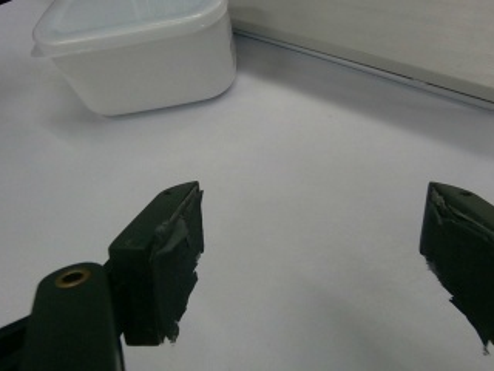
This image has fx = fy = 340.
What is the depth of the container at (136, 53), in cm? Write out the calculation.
Real size ≈ 11.7 cm
Edges: (45, 57), (235, 57)
Apparent size = 235 - 45 = 190 px
Depth = focal length × real size / apparent size = 340 × 11.7 / 190 = 20.9 cm
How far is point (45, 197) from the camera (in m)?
0.21
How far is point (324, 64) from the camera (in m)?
0.27
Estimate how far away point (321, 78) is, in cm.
25.6
